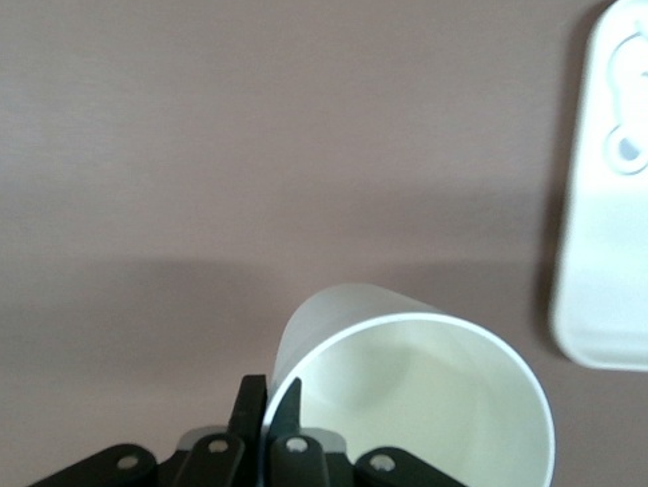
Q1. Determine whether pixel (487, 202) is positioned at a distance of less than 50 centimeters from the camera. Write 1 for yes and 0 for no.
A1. 1

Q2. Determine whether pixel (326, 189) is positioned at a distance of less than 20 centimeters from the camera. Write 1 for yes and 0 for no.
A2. 0

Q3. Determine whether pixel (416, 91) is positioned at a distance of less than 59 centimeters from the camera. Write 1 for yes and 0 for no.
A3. 1

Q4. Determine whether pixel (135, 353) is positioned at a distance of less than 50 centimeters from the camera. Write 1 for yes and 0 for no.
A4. 1

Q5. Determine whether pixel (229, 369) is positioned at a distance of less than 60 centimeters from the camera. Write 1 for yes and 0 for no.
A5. 1

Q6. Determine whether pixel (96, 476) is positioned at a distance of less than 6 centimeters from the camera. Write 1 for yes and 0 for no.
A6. 0

